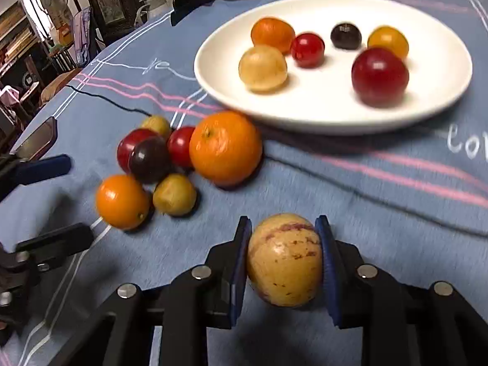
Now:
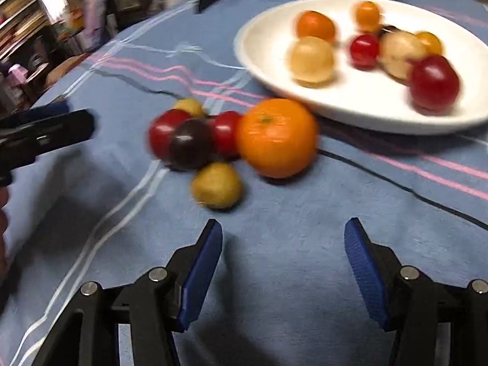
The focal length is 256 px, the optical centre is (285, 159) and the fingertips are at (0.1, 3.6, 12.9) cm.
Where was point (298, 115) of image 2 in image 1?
[238, 127]
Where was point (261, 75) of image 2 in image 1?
[209, 90]
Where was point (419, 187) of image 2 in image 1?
[364, 186]
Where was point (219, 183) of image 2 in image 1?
[174, 194]
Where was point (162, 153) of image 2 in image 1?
[127, 170]
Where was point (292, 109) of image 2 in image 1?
[232, 121]
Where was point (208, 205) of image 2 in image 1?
[169, 213]
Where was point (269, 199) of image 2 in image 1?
[221, 205]
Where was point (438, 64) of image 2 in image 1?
[380, 58]
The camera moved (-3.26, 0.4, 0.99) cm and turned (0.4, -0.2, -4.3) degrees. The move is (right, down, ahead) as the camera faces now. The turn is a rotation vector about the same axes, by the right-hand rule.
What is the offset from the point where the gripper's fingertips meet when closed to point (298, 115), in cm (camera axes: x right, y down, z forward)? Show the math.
Same point in image 1: (238, 127)
Lens distortion: small
Corrected for the turn = (238, 127) rotated by (-0.4, 0.2, 4.3) degrees = (241, 125)
Disparity in x = 241 − 298 = -57 px
Pixels from centre = 241 − 285 = -44 px
Depth = (focal length × move right − pixels from centre × move ahead) / disparity = (256 × (-3.26) − (-44) × 0.99) / (-57) = (-834.56 − (-43.56)) / (-57) = -791 / (-57) = 13.9 cm
Right of the camera = (x − centre x) × depth / focal length = (298 − 285) × 13.9 / 256 = 0.7 cm
Down from the camera = (y − centre y) × depth / focal length = (115 − 159) × 13.9 / 256 = -2.4 cm
Offset = (right, down, depth) − fingertips = (0.7, -2.4, 13.9) − (0.1, 3.6, 12.9) = (0.6, -6.0, 1.0) cm
Would the fingertips close on that exact spot? no
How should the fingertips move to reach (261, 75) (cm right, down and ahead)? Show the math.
Same point in image 1: (209, 90)
Lens distortion: small
Corrected for the turn = (209, 90) rotated by (-0.4, 0.2, 4.3) degrees = (215, 87)
Disparity in x = 215 − 261 = -46 px
Pixels from centre = 215 − 285 = -70 px
Depth = (focal length × move right − pixels from centre × move ahead) / disparity = (256 × (-3.26) − (-70) × 0.99) / (-46) = (-834.56 − (-69.3)) / (-46) = -765.26 / (-46) = 16.6 cm
Right of the camera ≈ -1.6 cm
Down from the camera ≈ -5.7 cm
Offset = (right, down, depth) − fingertips = (-1.6, -5.7, 16.6) − (0.1, 3.6, 12.9) = (-1.7, -9.3, 3.7) cm
Would the fingertips close on that exact spot? no
